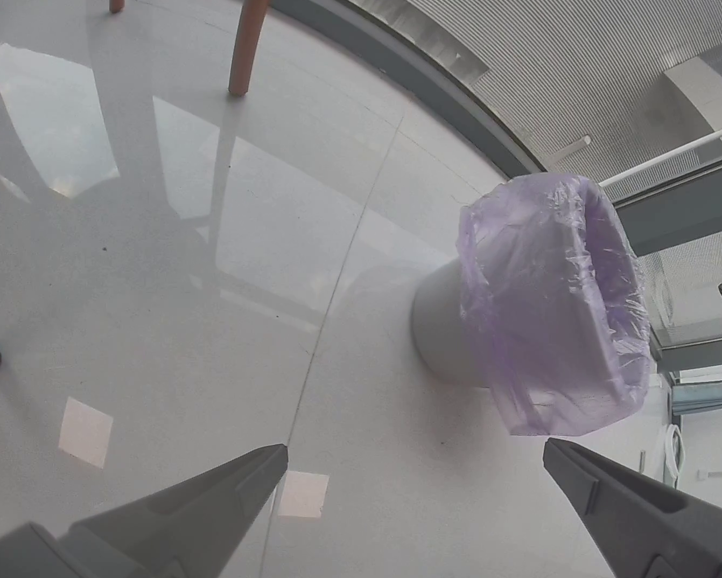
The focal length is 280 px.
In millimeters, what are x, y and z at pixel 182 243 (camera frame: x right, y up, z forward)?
(-186, 49, 271)

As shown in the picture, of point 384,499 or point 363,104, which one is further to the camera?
point 363,104

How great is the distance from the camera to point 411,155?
1.443 feet

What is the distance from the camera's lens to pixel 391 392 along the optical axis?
0.33 metres

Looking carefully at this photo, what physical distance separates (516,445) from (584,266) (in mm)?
393

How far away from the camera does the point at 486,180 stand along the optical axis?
529 millimetres

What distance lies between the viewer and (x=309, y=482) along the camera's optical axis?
0.853 feet

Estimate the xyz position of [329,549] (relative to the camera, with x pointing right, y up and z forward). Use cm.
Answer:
(-4.8, -28.8, 24.0)

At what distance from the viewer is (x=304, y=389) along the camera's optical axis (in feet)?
0.95

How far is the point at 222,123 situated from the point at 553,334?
0.43m

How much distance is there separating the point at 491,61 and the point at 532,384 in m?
0.62

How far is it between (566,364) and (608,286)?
18.4 centimetres

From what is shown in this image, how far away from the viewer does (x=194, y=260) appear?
273 mm

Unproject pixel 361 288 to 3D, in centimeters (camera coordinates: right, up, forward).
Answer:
(0.0, 0.1, 34.9)

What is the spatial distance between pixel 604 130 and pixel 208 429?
917 millimetres

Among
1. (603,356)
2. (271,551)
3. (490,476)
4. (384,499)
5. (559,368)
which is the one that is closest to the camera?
(603,356)

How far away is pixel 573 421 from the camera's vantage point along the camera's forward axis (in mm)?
187

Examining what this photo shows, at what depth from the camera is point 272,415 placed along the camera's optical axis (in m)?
0.27

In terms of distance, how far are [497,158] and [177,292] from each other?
64.1cm

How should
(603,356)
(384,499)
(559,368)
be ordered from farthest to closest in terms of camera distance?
1. (384,499)
2. (559,368)
3. (603,356)

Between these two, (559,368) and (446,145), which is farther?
(446,145)

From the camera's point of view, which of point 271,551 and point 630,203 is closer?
point 271,551

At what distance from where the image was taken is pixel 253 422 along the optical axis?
0.844 ft
